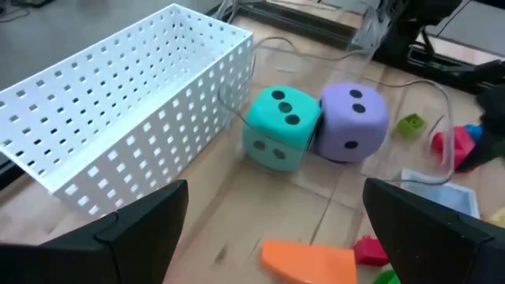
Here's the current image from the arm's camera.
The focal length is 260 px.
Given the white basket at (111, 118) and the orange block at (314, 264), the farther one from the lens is the white basket.
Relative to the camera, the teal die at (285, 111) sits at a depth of 309 mm.
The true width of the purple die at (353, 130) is 81 mm.
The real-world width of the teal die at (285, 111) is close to 79 mm.
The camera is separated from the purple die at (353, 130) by 314 mm.
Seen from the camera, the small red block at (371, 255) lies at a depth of 262 mm.
